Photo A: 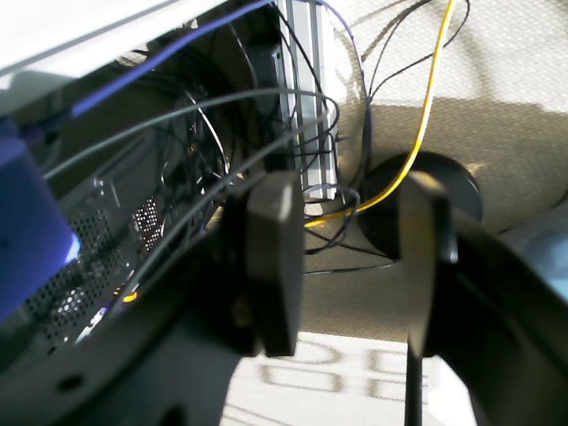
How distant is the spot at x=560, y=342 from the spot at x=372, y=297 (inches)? Roughly 31.0 inches.
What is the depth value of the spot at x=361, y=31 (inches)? Roughly 22.9 inches.
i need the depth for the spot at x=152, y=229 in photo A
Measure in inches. Roughly 21.8 inches.
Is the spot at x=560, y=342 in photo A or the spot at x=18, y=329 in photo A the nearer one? The spot at x=560, y=342 in photo A.
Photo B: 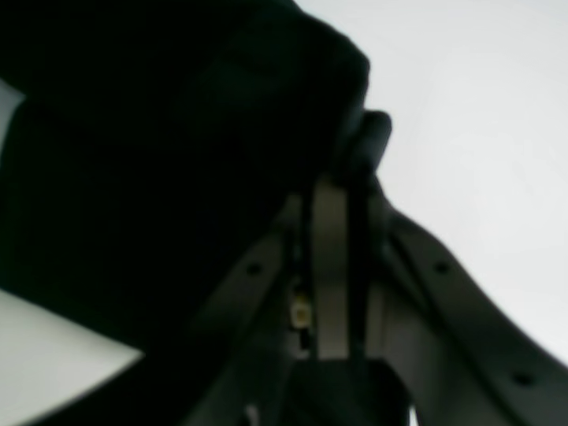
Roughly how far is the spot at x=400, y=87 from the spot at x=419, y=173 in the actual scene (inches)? Roughly 1.6 inches.
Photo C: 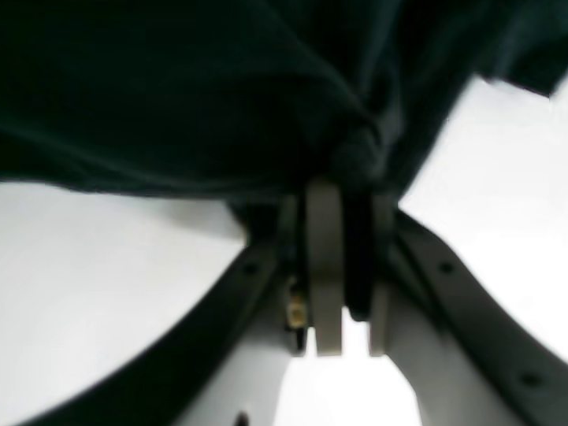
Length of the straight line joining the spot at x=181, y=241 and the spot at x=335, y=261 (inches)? Roughly 4.0 inches.
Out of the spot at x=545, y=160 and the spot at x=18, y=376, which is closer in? The spot at x=18, y=376.
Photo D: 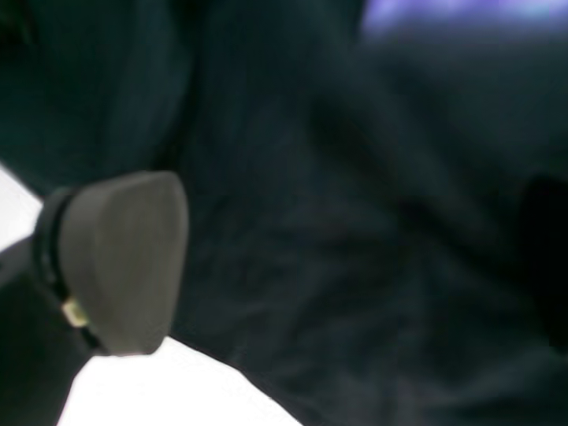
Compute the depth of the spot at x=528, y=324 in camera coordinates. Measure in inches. Roughly 4.9 inches.
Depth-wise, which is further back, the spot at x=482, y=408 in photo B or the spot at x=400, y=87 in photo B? The spot at x=400, y=87 in photo B.
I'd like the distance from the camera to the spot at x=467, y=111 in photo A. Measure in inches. Roughly 23.6 inches.
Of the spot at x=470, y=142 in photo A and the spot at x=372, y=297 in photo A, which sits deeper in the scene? The spot at x=372, y=297 in photo A.
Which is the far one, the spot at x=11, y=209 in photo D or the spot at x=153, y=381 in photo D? The spot at x=11, y=209 in photo D.
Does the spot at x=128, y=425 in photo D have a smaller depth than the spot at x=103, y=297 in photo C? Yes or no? No.
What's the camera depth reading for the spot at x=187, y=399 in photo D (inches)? Roughly 9.5 inches.
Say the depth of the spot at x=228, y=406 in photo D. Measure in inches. Roughly 9.0 inches.
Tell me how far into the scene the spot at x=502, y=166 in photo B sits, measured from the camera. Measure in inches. Roughly 7.4 inches.
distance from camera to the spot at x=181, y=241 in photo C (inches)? Roughly 7.3 inches.
